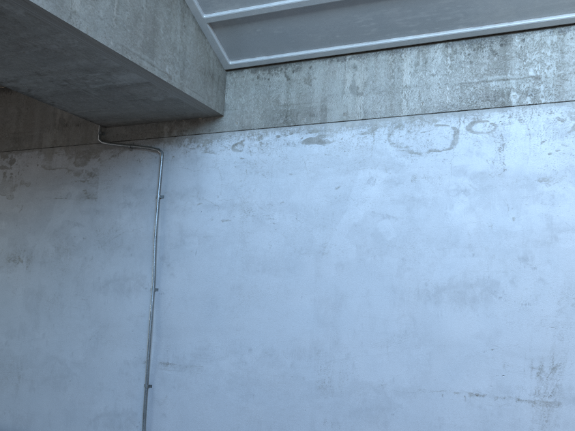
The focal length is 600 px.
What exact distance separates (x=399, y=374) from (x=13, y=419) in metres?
3.18

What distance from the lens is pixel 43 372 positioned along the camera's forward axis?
189 inches

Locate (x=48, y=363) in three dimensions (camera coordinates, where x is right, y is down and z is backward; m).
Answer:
(-1.89, 1.17, -4.80)

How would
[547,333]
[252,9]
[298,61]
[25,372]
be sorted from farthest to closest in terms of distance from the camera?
1. [25,372]
2. [298,61]
3. [252,9]
4. [547,333]

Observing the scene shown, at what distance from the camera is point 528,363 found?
3.42 meters

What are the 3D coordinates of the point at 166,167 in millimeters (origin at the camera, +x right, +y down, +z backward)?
(-917, -362, -4619)

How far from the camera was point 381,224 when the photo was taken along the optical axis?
3883 millimetres

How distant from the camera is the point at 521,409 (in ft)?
11.1

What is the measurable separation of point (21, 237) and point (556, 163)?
4.15 meters

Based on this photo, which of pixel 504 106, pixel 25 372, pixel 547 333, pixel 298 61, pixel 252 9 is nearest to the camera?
pixel 547 333

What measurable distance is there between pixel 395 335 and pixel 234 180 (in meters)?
1.58

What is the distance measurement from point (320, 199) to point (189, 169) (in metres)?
1.08

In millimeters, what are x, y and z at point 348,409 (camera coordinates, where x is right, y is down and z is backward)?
(383, 1226, -3792)

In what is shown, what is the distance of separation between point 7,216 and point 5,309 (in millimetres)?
794

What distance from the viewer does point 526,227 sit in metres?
3.53

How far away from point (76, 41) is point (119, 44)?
23 cm

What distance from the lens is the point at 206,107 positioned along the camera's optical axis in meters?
4.29

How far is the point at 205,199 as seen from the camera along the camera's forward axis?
4.44m

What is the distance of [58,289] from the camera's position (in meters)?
4.87

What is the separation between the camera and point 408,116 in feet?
12.8

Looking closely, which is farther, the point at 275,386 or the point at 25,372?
the point at 25,372

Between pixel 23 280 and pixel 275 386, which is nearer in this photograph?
pixel 275 386
